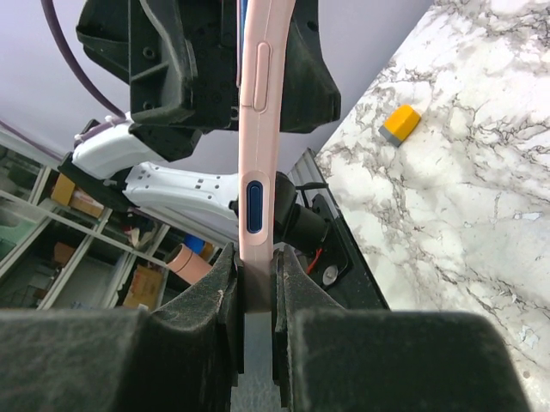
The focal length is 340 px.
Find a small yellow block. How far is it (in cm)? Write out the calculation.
Pixel: (400, 124)
Endpoints: (387, 139), (413, 110)
Size in pixels = sqrt((413 - 387)**2 + (139 - 110)**2) = 39 px
Actual size ~ 5.1 cm
Depth = focal length * actual size / size in pixels = 340 * 5.1 / 39 = 44.5 cm
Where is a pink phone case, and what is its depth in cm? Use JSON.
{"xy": [268, 16], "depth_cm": 8.9}
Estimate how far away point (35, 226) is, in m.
2.298
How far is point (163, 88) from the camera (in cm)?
18.6
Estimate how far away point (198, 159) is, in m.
0.760
